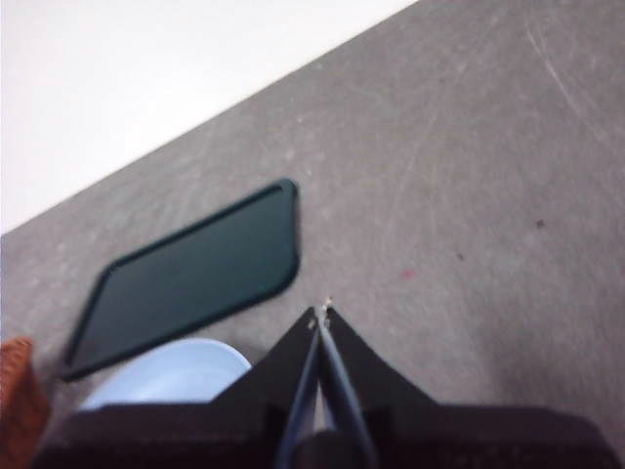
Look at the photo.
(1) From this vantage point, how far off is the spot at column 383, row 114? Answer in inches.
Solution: 19.1 inches
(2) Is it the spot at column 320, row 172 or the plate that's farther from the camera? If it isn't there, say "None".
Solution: the spot at column 320, row 172
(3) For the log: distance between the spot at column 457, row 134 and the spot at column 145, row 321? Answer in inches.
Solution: 13.1 inches
